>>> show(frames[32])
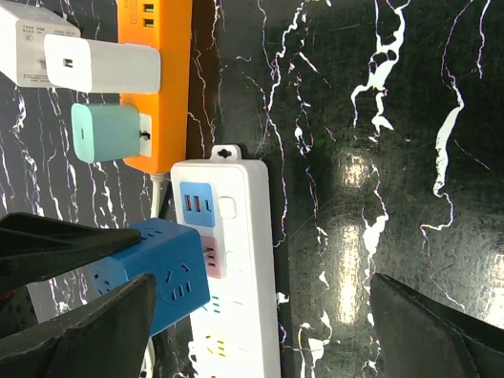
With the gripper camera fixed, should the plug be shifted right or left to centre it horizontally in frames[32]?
right
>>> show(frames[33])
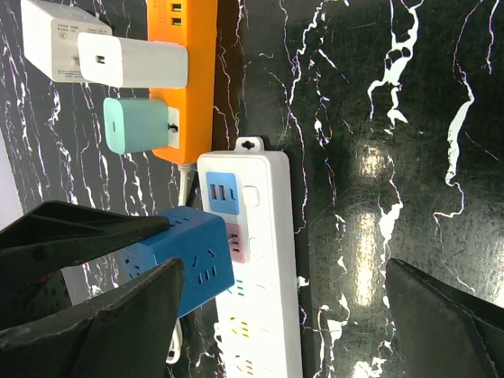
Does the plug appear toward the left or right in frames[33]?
left
